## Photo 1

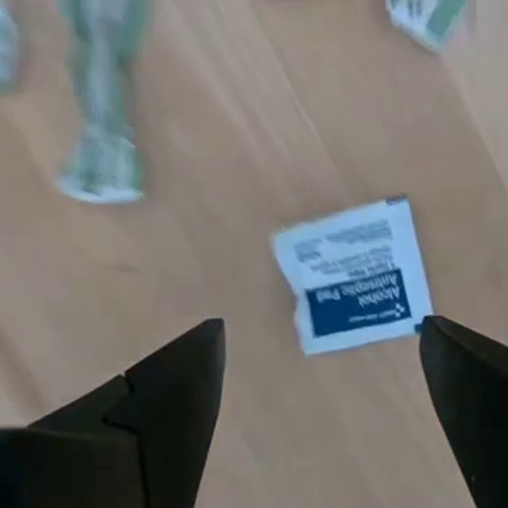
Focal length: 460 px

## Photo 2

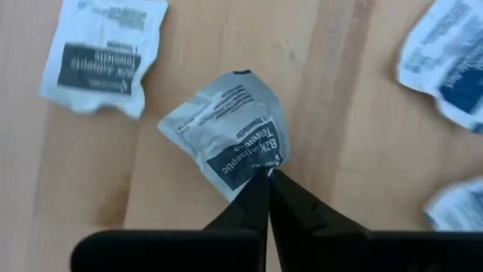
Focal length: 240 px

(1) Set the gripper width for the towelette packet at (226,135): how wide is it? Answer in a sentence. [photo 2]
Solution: The towelette packet at (226,135) is roughly 1.8 inches across.
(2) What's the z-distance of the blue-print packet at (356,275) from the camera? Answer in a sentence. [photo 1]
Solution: Measured from the camera, the blue-print packet at (356,275) is 6.3 inches away.
